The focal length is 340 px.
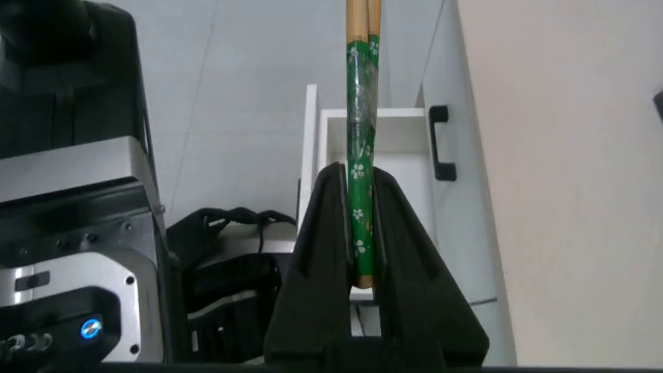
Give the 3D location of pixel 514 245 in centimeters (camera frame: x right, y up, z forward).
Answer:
(12.8, -4.1, 23.4)

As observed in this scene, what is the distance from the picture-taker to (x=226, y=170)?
121.7cm

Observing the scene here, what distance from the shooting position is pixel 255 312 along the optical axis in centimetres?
80.9

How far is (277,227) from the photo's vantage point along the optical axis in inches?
34.61

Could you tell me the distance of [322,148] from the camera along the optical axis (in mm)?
604

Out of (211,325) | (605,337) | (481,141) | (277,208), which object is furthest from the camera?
(277,208)

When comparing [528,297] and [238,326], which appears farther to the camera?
[238,326]

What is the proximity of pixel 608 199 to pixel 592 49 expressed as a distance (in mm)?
149

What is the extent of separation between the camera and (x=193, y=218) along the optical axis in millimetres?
846

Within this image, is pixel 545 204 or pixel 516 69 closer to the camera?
pixel 545 204

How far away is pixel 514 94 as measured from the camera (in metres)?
0.284

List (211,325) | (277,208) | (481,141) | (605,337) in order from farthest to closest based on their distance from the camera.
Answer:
1. (277,208)
2. (211,325)
3. (481,141)
4. (605,337)

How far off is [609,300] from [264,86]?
127.4 cm

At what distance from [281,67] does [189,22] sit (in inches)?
22.04

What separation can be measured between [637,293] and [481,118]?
15.8 cm

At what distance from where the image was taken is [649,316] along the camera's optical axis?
0.707ft

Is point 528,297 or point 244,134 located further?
point 244,134

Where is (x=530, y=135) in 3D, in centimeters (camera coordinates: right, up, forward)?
(16.0, 4.0, 26.8)

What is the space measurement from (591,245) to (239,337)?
737 millimetres

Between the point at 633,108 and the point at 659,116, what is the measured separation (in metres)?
0.020

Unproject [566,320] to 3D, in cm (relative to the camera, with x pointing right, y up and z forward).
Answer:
(15.1, -8.6, 21.5)

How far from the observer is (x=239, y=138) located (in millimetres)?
1259

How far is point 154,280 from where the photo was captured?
32.6cm
